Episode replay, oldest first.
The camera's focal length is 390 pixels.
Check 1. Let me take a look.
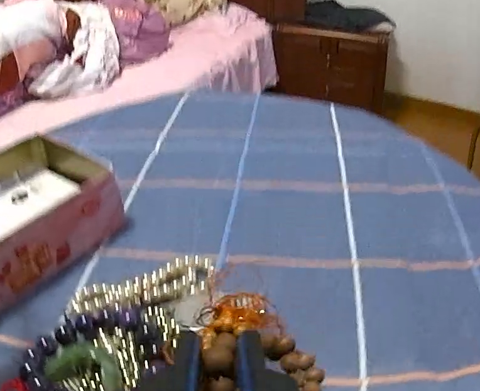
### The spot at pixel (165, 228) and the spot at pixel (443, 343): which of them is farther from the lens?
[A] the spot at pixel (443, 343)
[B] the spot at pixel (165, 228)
[B] the spot at pixel (165, 228)

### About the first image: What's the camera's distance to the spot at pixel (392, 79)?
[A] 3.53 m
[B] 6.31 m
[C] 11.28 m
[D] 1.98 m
[D] 1.98 m

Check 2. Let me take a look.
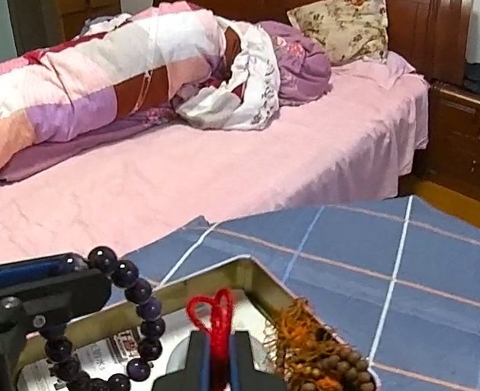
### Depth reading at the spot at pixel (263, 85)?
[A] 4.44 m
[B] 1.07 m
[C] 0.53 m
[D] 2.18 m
[B] 1.07 m

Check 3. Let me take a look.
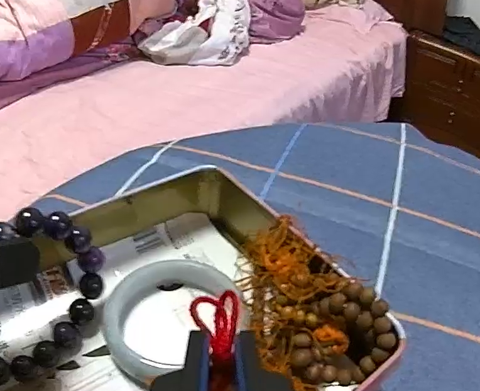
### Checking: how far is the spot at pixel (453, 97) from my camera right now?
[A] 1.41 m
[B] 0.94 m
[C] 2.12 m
[A] 1.41 m

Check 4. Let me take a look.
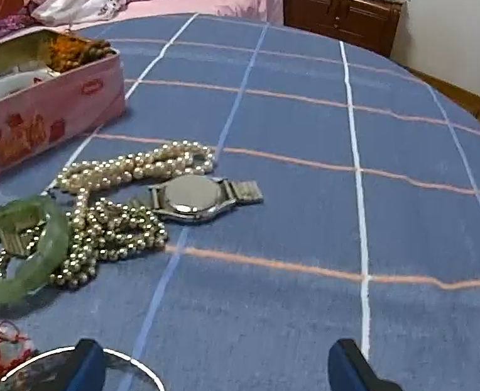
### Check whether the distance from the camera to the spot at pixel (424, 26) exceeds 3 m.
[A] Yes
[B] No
[B] No

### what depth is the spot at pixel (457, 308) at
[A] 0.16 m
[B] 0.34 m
[A] 0.16 m

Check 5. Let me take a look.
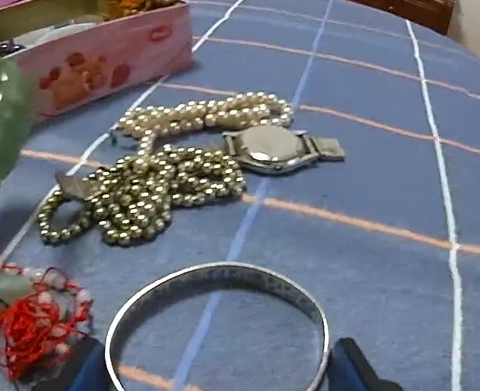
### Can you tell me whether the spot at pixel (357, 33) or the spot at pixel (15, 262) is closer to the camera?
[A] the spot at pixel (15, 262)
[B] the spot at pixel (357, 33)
[A] the spot at pixel (15, 262)

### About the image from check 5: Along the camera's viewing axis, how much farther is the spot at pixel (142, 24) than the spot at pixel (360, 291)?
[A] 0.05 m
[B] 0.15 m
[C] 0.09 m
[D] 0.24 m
[C] 0.09 m

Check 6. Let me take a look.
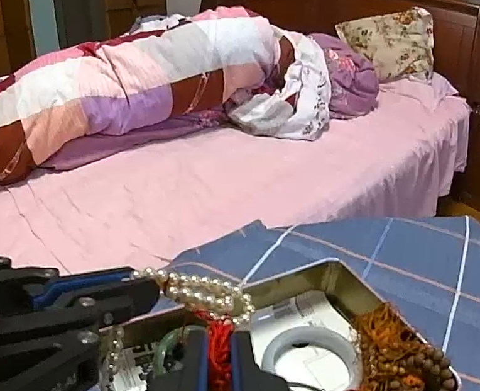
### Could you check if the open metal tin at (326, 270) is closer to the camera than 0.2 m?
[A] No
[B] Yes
[A] No

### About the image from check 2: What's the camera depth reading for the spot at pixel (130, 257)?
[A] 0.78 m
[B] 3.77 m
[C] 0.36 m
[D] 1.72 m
[C] 0.36 m

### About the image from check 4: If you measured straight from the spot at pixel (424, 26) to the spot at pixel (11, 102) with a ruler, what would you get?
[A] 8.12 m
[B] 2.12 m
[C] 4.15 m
[B] 2.12 m

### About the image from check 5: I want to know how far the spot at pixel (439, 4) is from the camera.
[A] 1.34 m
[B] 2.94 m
[A] 1.34 m

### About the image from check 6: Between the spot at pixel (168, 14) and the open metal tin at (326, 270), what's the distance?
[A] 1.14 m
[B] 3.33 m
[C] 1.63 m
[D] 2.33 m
[B] 3.33 m

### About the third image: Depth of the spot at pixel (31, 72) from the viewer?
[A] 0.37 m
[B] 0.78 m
[B] 0.78 m

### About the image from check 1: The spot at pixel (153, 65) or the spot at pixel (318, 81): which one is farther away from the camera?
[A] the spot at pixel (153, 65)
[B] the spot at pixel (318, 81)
[B] the spot at pixel (318, 81)

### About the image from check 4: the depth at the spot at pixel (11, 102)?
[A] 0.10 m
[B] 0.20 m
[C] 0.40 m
[B] 0.20 m

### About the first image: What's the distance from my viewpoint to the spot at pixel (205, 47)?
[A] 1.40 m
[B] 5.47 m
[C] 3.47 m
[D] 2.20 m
[A] 1.40 m

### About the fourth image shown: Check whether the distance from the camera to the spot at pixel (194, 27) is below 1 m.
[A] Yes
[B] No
[A] Yes

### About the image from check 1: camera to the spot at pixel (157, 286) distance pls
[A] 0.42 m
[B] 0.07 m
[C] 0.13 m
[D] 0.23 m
[D] 0.23 m

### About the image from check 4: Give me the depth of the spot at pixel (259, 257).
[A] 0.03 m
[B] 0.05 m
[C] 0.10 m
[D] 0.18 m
[D] 0.18 m

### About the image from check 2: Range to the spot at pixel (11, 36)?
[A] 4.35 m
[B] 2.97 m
[B] 2.97 m

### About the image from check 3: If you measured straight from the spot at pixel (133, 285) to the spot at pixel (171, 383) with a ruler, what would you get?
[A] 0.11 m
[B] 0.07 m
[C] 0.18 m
[A] 0.11 m

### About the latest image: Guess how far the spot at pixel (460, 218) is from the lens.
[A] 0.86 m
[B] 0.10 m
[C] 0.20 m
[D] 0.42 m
[D] 0.42 m

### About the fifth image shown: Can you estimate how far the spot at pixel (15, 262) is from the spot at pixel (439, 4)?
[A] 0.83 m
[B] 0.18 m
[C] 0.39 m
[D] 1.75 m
[D] 1.75 m

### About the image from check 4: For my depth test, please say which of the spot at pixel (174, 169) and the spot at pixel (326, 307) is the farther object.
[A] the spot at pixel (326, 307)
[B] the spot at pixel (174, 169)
[B] the spot at pixel (174, 169)

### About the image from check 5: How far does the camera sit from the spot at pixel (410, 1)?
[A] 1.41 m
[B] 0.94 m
[A] 1.41 m

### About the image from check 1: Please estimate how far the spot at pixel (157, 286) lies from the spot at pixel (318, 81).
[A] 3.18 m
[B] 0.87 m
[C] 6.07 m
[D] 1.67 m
[D] 1.67 m

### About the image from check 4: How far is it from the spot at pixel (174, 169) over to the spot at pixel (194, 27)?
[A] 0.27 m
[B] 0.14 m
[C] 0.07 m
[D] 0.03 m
[A] 0.27 m

